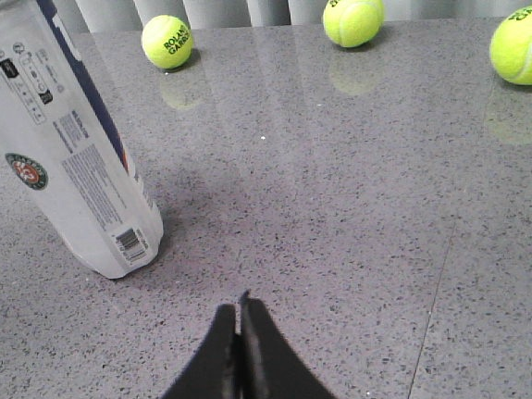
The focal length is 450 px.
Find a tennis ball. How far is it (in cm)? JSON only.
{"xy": [167, 39], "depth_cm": 58.3}
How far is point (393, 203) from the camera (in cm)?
33.2
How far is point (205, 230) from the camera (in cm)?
36.5
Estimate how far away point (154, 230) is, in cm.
34.4
